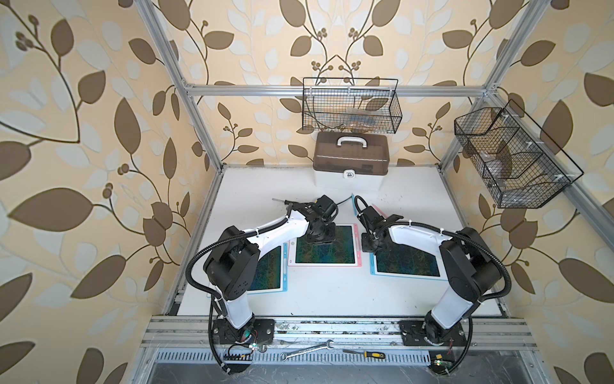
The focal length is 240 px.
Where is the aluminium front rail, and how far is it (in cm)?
(484, 332), 77.4 cm
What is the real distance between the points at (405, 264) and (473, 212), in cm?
42.5
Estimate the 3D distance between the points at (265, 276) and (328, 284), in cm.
23.6
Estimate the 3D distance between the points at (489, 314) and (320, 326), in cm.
56.8
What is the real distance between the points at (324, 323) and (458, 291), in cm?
45.7
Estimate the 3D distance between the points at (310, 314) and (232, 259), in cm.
42.5
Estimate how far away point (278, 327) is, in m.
0.772
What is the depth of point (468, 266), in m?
0.477
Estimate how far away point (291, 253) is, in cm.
93.2
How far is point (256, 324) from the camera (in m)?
0.792
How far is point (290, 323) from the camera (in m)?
0.786
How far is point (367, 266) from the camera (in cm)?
90.0
